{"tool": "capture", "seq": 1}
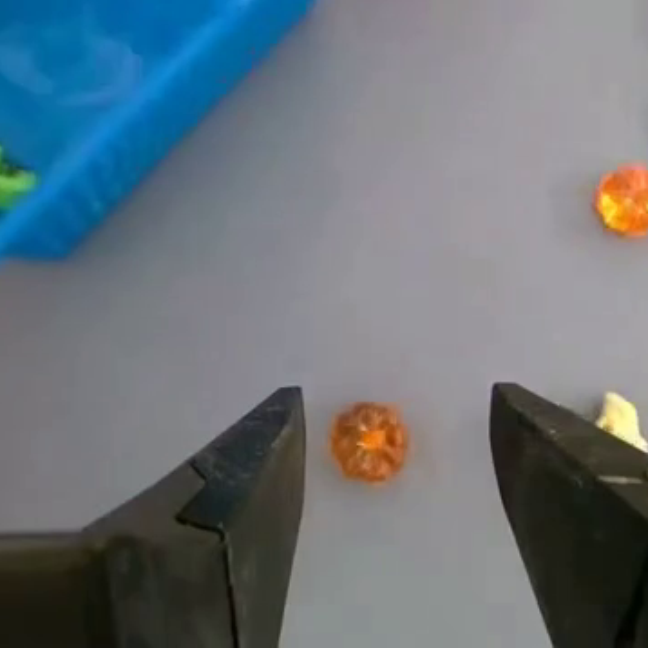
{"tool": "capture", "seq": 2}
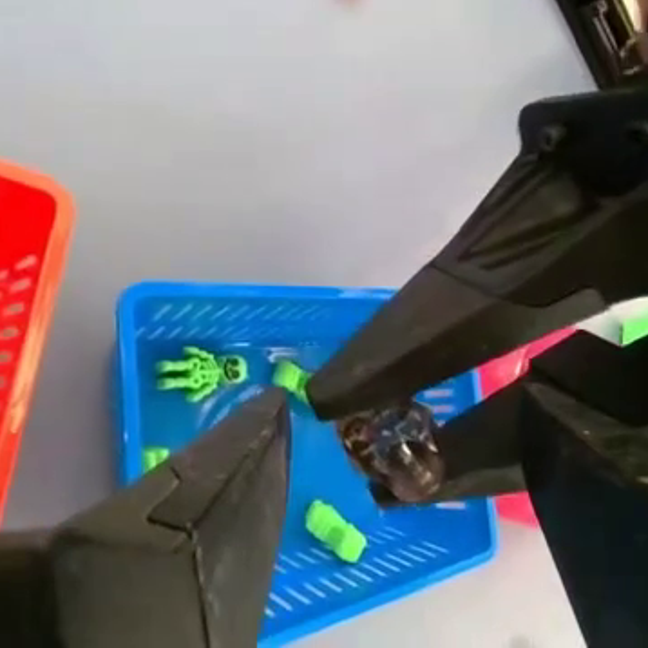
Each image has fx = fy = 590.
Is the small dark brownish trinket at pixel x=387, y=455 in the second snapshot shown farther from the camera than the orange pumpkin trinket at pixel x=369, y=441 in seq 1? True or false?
False.
